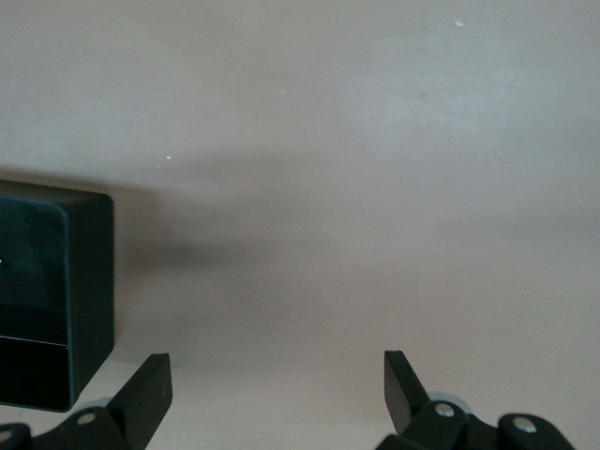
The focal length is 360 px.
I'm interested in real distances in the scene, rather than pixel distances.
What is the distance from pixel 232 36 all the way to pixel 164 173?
176mm

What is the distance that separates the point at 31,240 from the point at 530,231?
2.016 feet

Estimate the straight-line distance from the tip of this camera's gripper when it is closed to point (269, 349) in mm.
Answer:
344

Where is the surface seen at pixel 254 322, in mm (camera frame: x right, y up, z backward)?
(-63, -126, -480)

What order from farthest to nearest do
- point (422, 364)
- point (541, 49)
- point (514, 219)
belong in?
point (422, 364), point (514, 219), point (541, 49)

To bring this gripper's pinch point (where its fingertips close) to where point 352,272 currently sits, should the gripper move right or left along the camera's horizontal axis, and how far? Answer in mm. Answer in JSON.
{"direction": "right", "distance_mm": 74}

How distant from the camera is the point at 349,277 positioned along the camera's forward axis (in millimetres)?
457

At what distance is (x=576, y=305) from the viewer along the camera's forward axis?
0.451 meters

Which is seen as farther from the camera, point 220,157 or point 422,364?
point 422,364

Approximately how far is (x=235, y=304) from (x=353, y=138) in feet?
0.843

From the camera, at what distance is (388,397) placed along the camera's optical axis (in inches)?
5.61

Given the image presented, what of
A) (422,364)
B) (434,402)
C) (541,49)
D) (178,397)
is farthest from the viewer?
(178,397)

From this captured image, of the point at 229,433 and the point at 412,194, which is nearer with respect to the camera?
the point at 412,194

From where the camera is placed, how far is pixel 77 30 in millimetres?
400

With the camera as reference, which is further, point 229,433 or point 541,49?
point 229,433

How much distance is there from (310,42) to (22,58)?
32.8cm

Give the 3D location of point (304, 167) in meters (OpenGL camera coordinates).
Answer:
(0.002, 0.069, -0.426)

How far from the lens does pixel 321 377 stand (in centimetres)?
49.6

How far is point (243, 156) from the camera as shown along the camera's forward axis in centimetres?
42.6

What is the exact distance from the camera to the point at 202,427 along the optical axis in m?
0.527

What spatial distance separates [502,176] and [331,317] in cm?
26.8

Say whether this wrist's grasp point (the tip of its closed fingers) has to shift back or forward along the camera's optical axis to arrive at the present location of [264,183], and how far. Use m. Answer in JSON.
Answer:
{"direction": "forward", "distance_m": 0.269}

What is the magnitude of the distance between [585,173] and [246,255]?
1.343ft

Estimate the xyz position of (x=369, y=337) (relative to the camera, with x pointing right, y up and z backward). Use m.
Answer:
(0.089, -0.145, -0.477)

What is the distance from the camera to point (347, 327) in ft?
1.558

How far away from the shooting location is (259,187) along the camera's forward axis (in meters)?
0.434

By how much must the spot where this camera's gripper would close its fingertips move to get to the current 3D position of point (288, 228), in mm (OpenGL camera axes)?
(-6, 58, -282)
